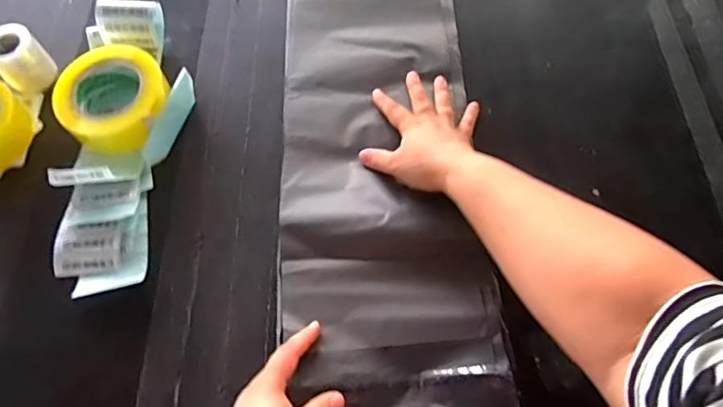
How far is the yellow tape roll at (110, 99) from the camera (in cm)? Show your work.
Endpoints: (51, 95), (168, 95)
True size ≈ 14.0 cm
Size in pixels = 168 - 51 = 117 px
Focal length ≈ 520 px
Depth = focal length * true size / size in pixels = 520 * 14.0 / 117 = 62.2 cm
